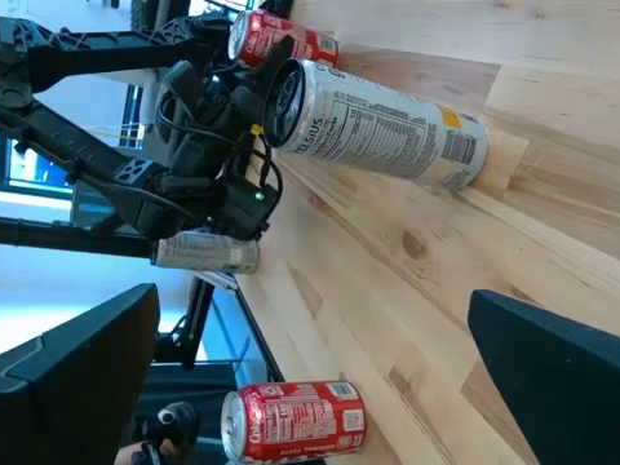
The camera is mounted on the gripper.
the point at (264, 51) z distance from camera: 48.6 centimetres.
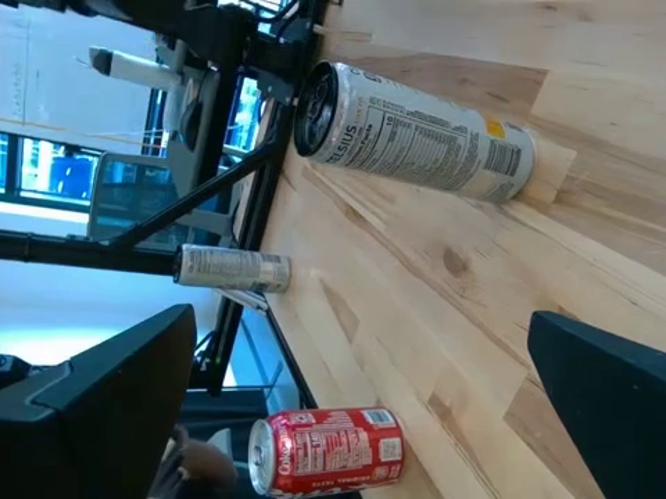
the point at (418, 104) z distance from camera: 26.1 centimetres.
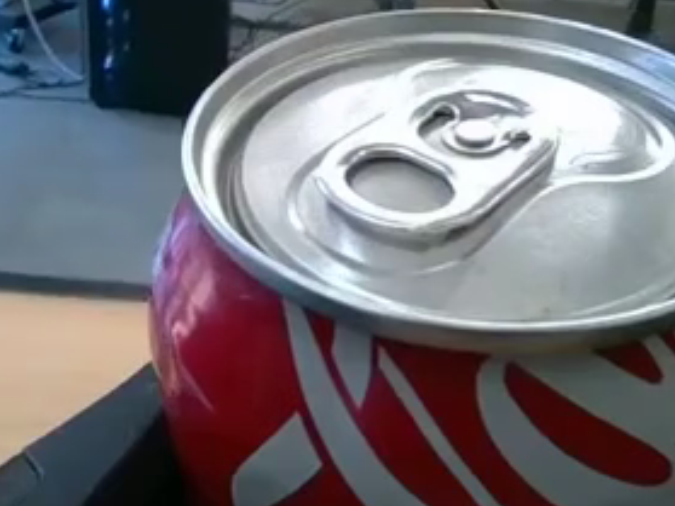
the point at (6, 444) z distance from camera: 25.3 centimetres.
